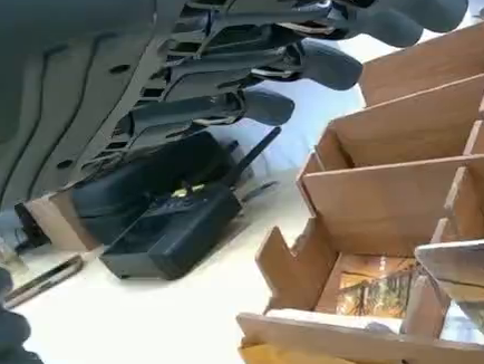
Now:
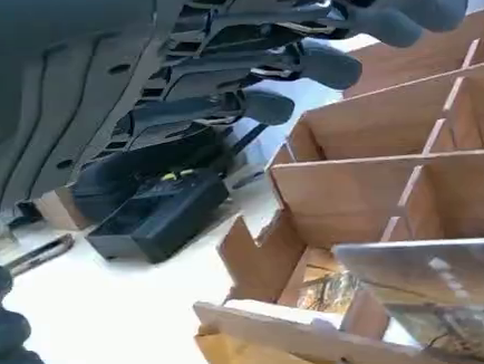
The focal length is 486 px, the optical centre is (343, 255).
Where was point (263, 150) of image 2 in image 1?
[269, 162]
